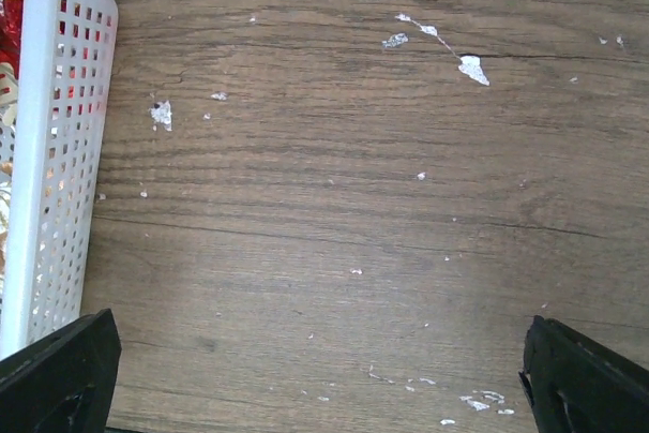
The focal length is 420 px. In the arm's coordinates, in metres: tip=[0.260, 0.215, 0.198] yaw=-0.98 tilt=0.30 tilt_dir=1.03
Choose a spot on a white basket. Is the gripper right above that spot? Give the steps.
White basket: at (69, 12)
Where the gripper would land: (374, 201)
Error right in the picture ≈ -0.148 m
Error up in the picture ≈ 0.105 m
Picture right, in the arm's axes = (cos(yaw), sin(yaw)) = (cos(-0.98), sin(-0.98)) = (0.557, -0.830)
Picture up, in the arm's axes = (-sin(yaw), cos(yaw)) = (0.830, 0.557)
Move = error right * picture right + error up * picture up = -0.148 * (0.557, -0.830) + 0.105 * (0.830, 0.557) = (0.005, 0.181) m
Target = tip + move = (0.260, 0.215) + (0.005, 0.181) = (0.265, 0.396) m
Length of the move = sqrt(0.005^2 + 0.181^2) = 0.181 m
Lined up (within 0.02 m)? 0.181 >= 0.02, so no
